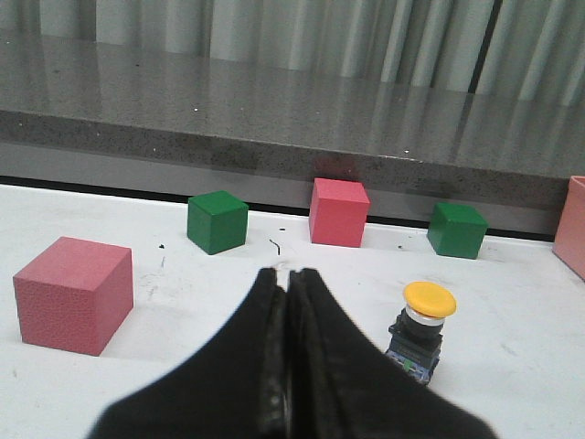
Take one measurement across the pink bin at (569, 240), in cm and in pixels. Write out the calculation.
Physical span ≈ 10.0 cm
Edge pixels: (569, 185), (569, 266)
Apparent span = 266 - 185 = 81 px
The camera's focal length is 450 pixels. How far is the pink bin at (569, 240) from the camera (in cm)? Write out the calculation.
Depth = focal length × physical span / apparent span = 450 × 10.0 / 81 = 55.6 cm
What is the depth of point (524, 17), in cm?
110.4
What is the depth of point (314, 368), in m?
0.08
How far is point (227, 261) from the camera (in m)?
0.47
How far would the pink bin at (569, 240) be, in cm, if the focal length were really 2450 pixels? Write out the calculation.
Depth = focal length × physical span / apparent span = 2450 × 10.0 / 81 = 302.5 cm
